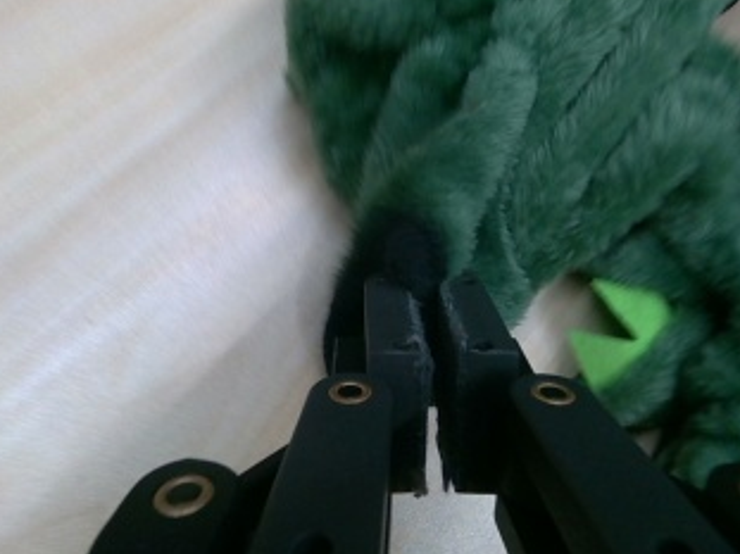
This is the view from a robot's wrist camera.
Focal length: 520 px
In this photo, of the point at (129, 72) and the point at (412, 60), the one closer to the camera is the point at (412, 60).
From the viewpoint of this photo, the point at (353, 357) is 88 millimetres away.
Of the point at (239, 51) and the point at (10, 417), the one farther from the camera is the point at (239, 51).
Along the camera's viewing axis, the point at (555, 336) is 122 millimetres out.
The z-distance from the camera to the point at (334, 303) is 125 millimetres.
